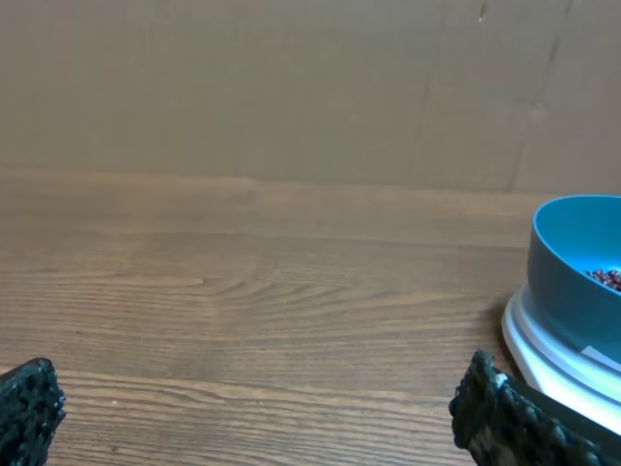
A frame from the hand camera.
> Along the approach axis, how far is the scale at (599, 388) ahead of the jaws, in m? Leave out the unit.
0.125
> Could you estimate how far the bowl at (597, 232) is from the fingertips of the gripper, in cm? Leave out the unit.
38.0
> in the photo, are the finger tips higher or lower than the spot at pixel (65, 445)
higher
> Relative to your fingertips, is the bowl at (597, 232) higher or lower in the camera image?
higher
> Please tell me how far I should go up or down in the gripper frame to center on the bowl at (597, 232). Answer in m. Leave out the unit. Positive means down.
0.081
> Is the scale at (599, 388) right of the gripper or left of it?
right
